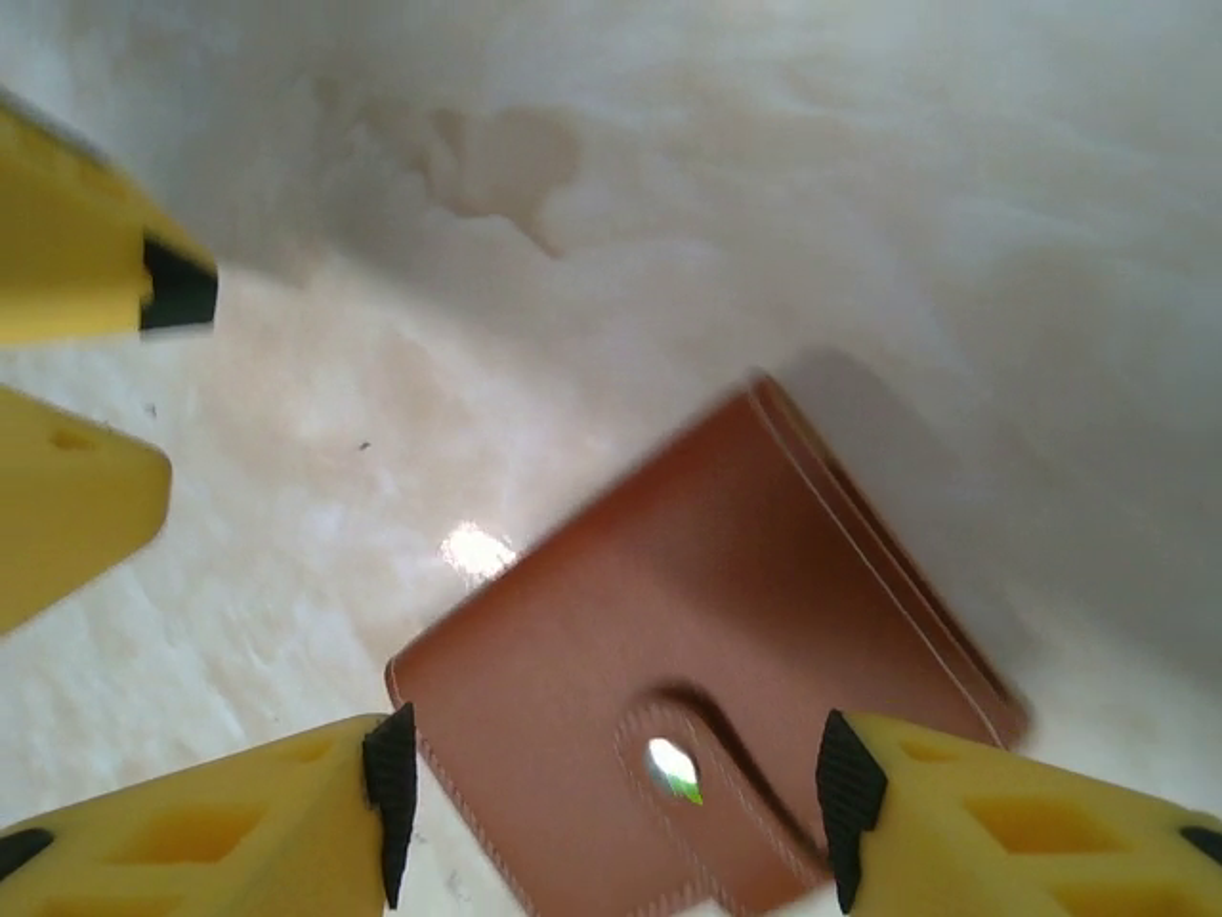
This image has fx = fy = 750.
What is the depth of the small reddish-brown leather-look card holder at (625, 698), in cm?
13.3
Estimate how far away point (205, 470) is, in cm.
20.5
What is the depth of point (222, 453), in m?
0.201
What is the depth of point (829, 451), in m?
0.137
